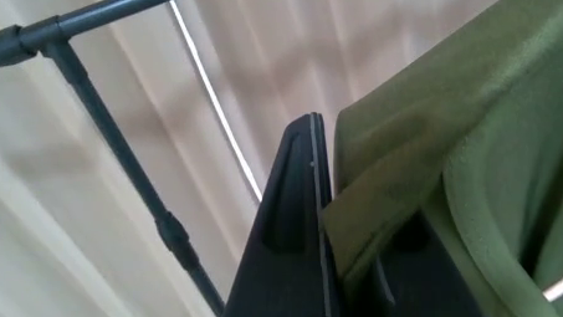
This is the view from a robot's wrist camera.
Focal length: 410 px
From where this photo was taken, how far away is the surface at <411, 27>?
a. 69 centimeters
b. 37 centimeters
a
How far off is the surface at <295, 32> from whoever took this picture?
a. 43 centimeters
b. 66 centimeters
b
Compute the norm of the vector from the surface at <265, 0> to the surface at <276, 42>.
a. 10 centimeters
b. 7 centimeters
b
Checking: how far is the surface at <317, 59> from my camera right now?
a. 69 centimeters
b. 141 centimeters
a
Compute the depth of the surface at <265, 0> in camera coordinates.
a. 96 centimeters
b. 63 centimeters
b
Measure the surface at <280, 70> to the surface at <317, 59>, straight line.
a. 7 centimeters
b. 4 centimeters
a
